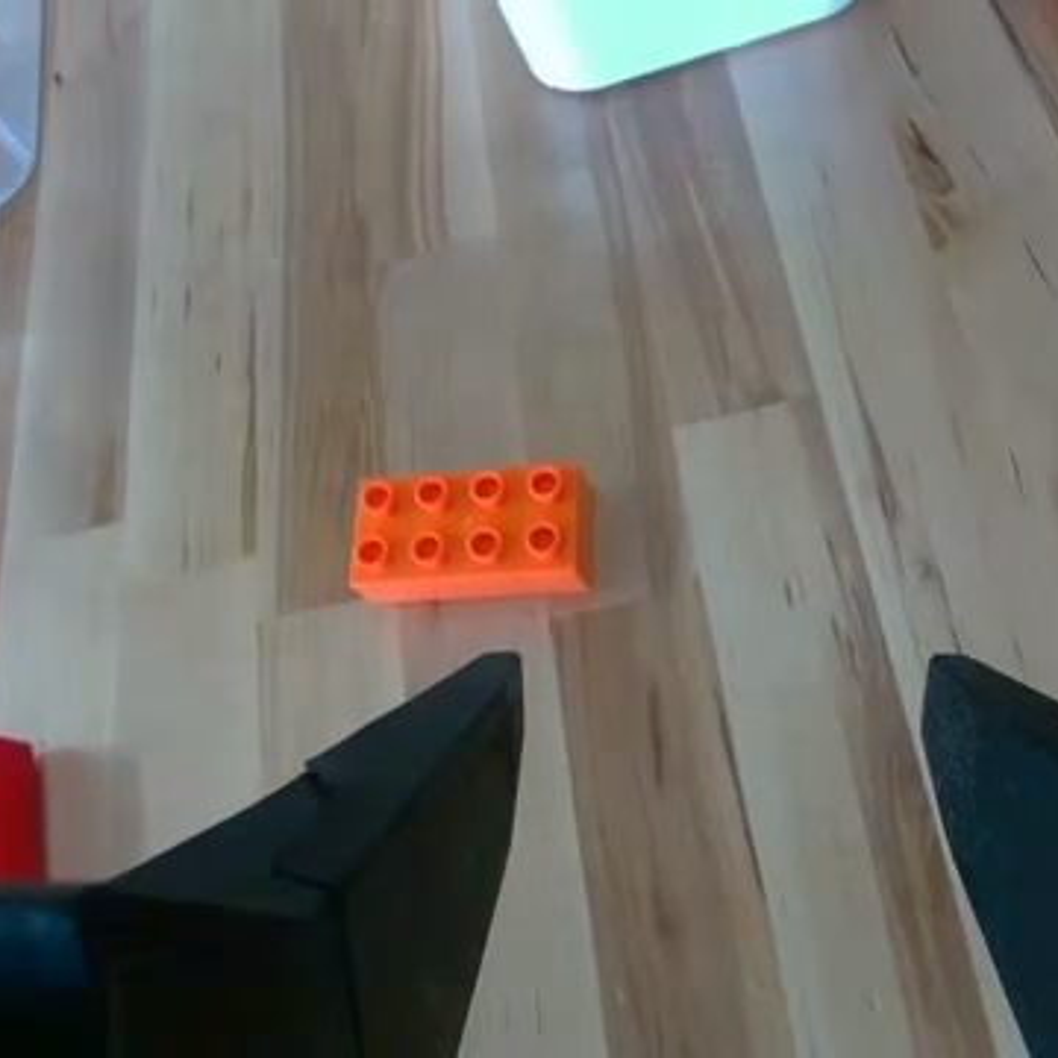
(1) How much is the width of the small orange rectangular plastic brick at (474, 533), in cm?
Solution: 3.4 cm
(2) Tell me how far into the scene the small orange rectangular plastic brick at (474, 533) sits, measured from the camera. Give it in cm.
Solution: 25.5 cm
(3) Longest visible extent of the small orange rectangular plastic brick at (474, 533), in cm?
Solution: 6.5 cm
